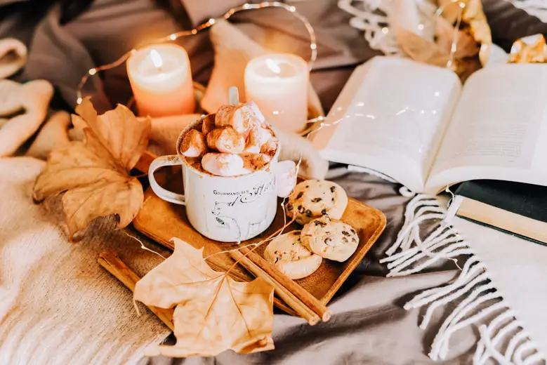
Q: What would you say the width of the white ceramic mug at pixel (222, 198) is, in cm?
A: 10.8 cm
Q: 6 cm: is the book page at pixel (392, 118) wider than that? Reply YES or NO.
A: YES
Q: What would you say the width of the white candle at pixel (279, 89) is, in cm?
A: 6.7 cm
Q: Let me know the depth of the cinnamon stick at pixel (278, 289). Answer in cm.
A: 54.0 cm
Q: What depth does the camera see the wooden serving tray at pixel (179, 227) at, in cm?
A: 61.1 cm
Q: Guess how far the book page at pixel (392, 118) is from the lens. Answer in cm.
A: 71.5 cm
Q: What's the hot chocolate at pixel (229, 142)'s width, in cm?
A: 7.4 cm
Q: Find the depth of the hot chocolate at pixel (229, 142). Answer in cm.
A: 53.2 cm
